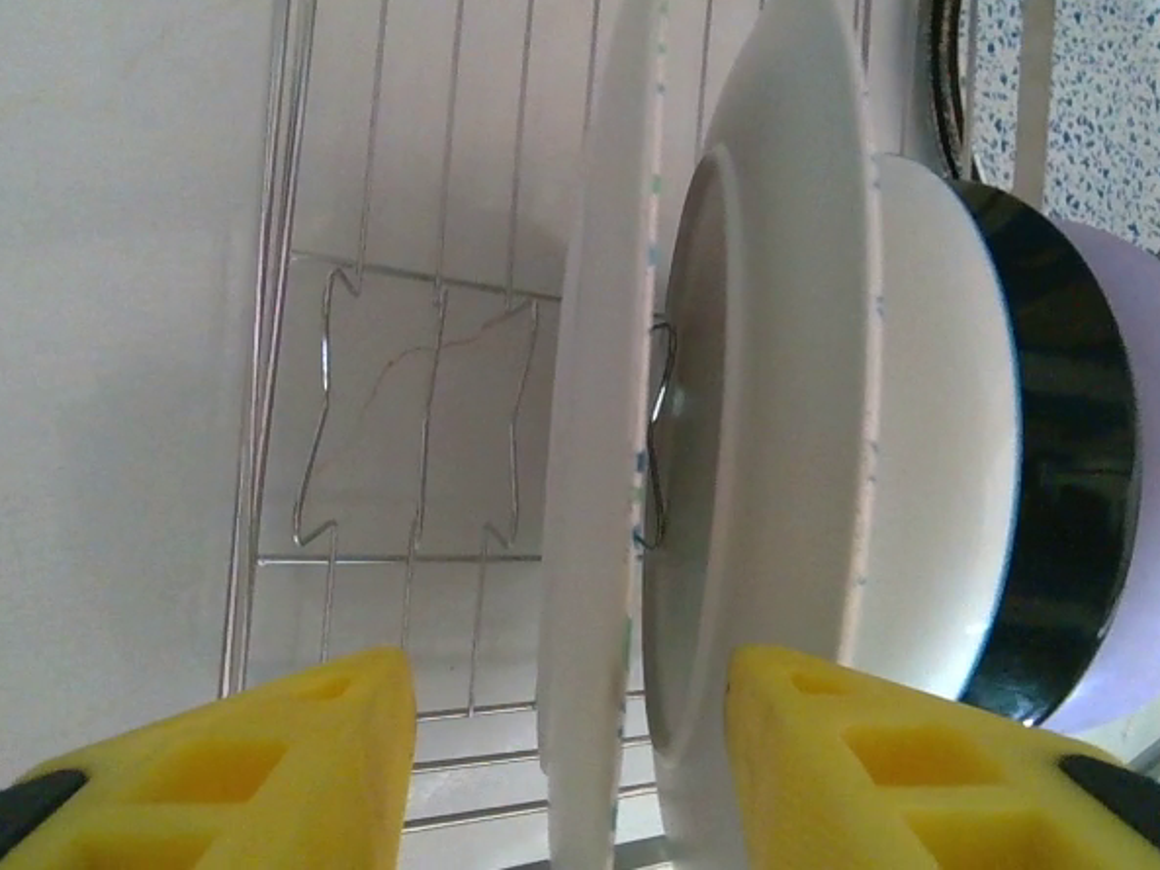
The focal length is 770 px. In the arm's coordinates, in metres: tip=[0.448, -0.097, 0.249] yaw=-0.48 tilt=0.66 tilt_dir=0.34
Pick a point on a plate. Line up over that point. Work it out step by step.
Plate: pixel (783, 194)
Spot straight below the gripper: (295, 505)
Error right in the image: about 0.055 m
Error up in the image: about 0.072 m
Image right, in the arm's axes = (cos(yaw), sin(yaw)) = (cos(-0.48), sin(-0.48)) = (0.887, -0.462)
Image up, in the arm's axes = (-sin(yaw), cos(yaw)) = (0.462, 0.887)
Move = error right * image right + error up * image up = 0.055 * (0.887, -0.462) + 0.072 * (0.462, 0.887) = (0.082, 0.038) m
New position = tip + move = (0.448, -0.097) + (0.082, 0.038) = (0.530, -0.059) m
Distance to move = sqrt(0.082^2 + 0.038^2) = 0.090 m
Lined up already (within 0.02 m)? 0.090 >= 0.02, so no
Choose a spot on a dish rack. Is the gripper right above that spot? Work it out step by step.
Dish rack: pixel (435, 73)
Spot straight below the gripper: (295, 505)
Error right in the image: about 0.052 m
Error up in the image: about 0.169 m
Image right, in the arm's axes = (cos(yaw), sin(yaw)) = (cos(-0.48), sin(-0.48)) = (0.887, -0.462)
Image up, in the arm's axes = (-sin(yaw), cos(yaw)) = (0.462, 0.887)
Move = error right * image right + error up * image up = 0.052 * (0.887, -0.462) + 0.169 * (0.462, 0.887) = (0.124, 0.126) m
New position = tip + move = (0.448, -0.097) + (0.124, 0.126) = (0.572, 0.029) m
Distance to move = sqrt(0.124^2 + 0.126^2) = 0.177 m
Lined up (within 0.02 m)? 0.177 >= 0.02, so no
